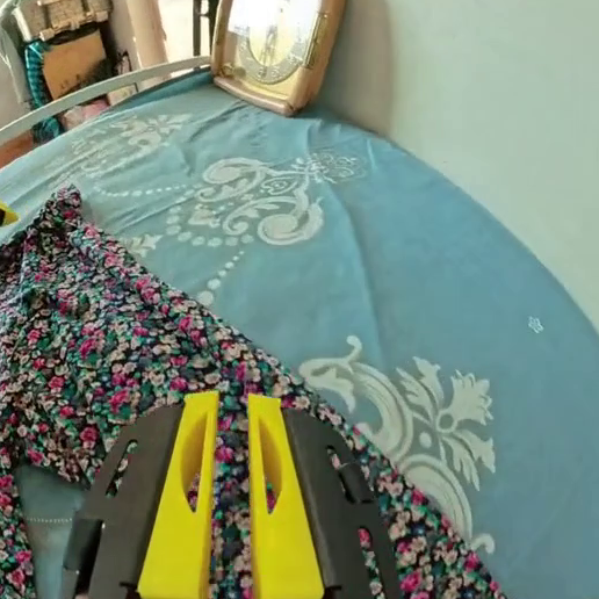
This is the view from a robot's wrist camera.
Of the spot at pixel 37,325 and the spot at pixel 89,405, the camera is farther from the spot at pixel 37,325.
Measured point to point, the spot at pixel 50,360 and the spot at pixel 89,405 are 0.051 meters apart.
The distance from the camera to the spot at pixel 375,441 is 0.196 meters.
The spot at pixel 57,265 appears at a camera distance of 0.232 meters.
The spot at pixel 50,360 has a depth from the camera of 0.176 meters.
Looking through the camera, the spot at pixel 11,310 is about 0.195 meters away.
Seen from the camera, the spot at pixel 131,363 lies at a depth of 0.182 meters.
A straight line from the spot at pixel 37,325 to the spot at pixel 375,441 would be 0.253 meters long.
